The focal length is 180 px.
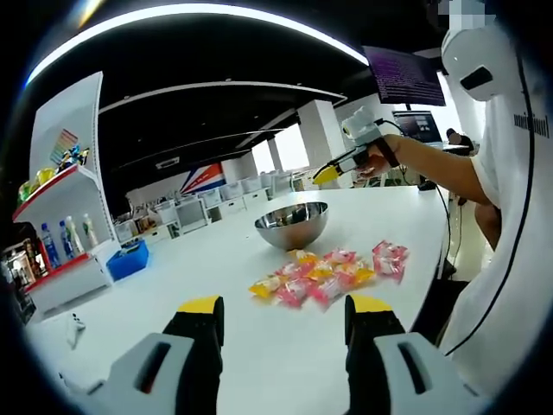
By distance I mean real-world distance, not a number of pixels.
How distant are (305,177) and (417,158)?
305.7 centimetres

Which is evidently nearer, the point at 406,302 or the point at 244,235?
the point at 406,302

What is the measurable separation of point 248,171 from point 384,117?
4.576m

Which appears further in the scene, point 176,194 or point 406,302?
point 176,194

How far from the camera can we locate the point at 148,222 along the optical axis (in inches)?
79.95

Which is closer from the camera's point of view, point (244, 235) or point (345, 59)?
point (244, 235)

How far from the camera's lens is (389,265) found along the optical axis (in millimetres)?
251

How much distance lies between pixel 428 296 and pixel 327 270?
0.184m

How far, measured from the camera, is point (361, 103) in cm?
407.8

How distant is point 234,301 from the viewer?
310 millimetres

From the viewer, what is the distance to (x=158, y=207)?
6.384 ft

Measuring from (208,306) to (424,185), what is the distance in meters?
0.861

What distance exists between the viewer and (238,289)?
1.149 ft

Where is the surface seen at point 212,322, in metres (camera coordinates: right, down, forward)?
(-0.036, 0.057, 0.076)

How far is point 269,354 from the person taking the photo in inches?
6.95

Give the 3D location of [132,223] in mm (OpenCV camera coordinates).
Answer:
(-1993, 171, 1797)

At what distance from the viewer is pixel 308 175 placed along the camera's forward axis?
340.8 centimetres

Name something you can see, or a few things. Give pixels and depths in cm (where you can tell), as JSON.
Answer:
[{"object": "white table", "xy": [155, 285], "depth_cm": 42.3}, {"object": "steel bowl", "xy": [292, 223]}]
